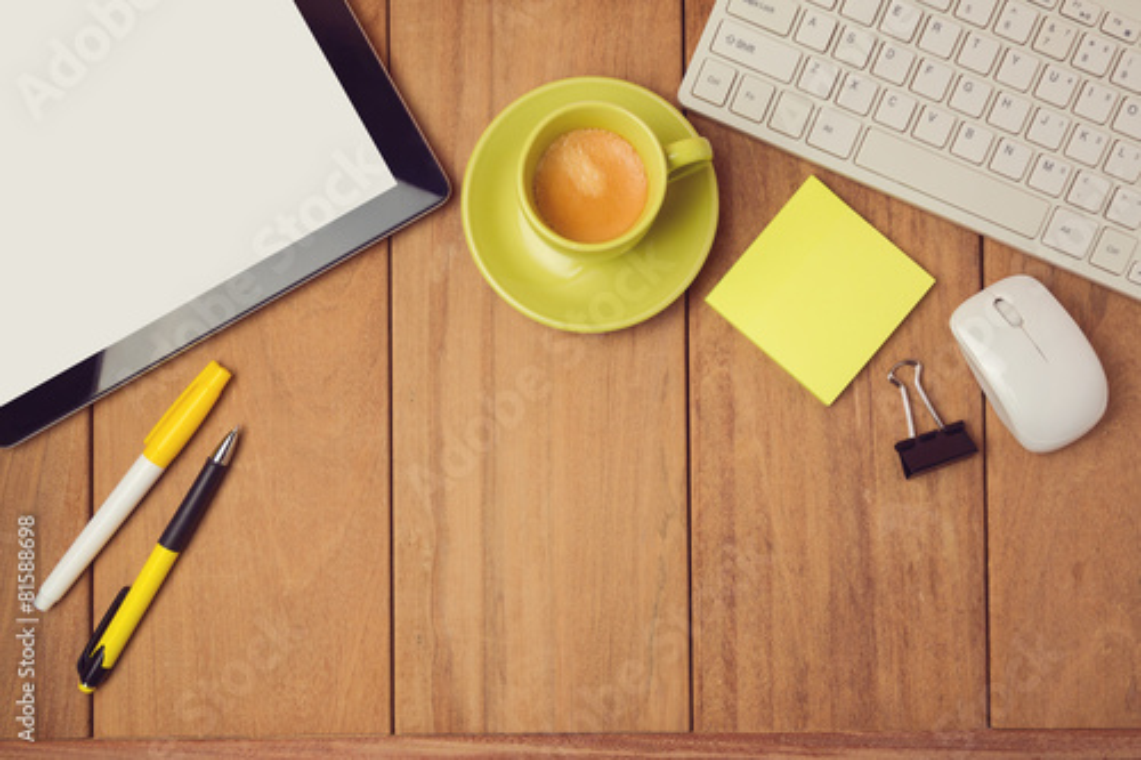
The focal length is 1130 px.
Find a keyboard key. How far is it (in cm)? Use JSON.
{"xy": [952, 183], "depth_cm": 52.2}
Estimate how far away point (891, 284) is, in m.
0.532
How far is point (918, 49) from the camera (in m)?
0.517
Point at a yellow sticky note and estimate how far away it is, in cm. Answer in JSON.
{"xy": [820, 290], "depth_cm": 53.2}
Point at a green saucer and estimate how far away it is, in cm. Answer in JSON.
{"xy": [567, 275], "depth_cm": 52.0}
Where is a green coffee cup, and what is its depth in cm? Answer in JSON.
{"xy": [644, 147], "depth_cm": 49.2}
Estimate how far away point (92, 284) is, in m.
0.534
